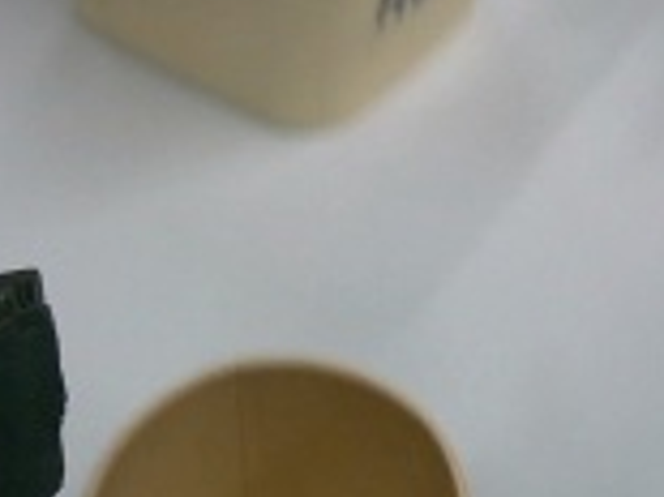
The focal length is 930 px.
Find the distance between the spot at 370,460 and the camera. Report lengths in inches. 8.4
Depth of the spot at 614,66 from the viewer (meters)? 0.416
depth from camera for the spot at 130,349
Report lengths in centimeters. 30.2
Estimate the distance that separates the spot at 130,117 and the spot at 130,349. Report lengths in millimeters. 113
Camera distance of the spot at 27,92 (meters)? 0.385
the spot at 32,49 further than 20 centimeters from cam Yep
